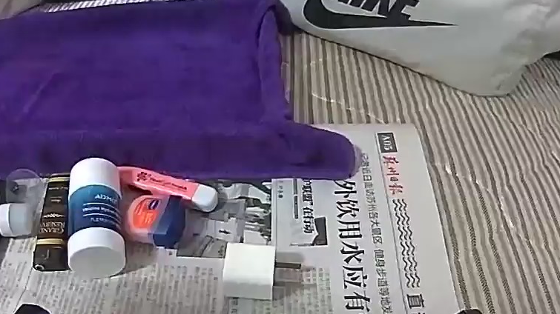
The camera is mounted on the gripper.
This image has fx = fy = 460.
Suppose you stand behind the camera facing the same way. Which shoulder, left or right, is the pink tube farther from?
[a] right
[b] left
[a] right
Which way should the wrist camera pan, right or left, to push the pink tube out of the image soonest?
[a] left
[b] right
[b] right
